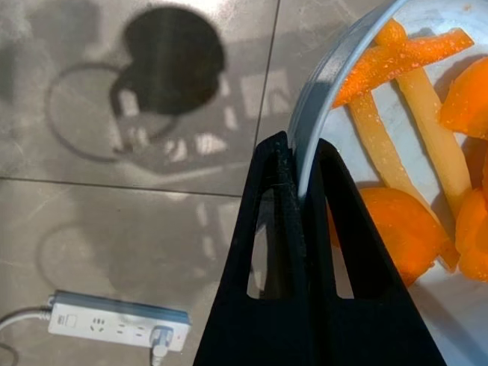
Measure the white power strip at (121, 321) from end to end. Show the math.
Physical size ~ 20.9 cm
Edge pixels: (51, 311), (189, 332)
Size in the image = sqrt((189 - 51)**2 + (332 - 311)**2) = 140 px
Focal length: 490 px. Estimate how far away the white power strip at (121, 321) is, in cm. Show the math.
Distance from the camera = focal length * physical size / size in the image = 490 * 20.9 / 140 = 73.2 cm
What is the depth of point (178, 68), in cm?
66.3
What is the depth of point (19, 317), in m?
0.729
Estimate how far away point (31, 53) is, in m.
0.618
